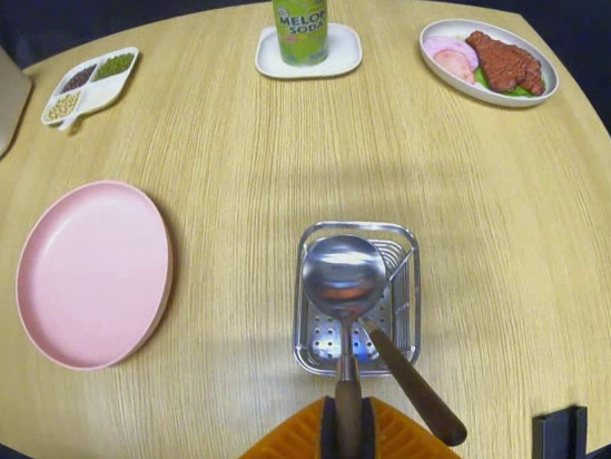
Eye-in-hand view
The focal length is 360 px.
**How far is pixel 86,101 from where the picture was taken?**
The camera is 0.439 meters from pixel 86,101.

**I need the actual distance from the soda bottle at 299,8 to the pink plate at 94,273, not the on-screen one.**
The distance is about 0.384 meters.

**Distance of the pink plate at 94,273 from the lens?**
Estimated at 0.330 meters.

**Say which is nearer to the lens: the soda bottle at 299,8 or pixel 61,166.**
It looks like the soda bottle at 299,8 is nearer.

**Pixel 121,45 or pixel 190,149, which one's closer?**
It looks like pixel 190,149 is nearer.

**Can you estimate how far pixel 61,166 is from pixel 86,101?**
Roughly 0.122 meters.

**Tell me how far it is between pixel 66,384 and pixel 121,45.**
Approximately 0.628 meters.

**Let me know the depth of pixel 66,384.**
0.292 meters or so.

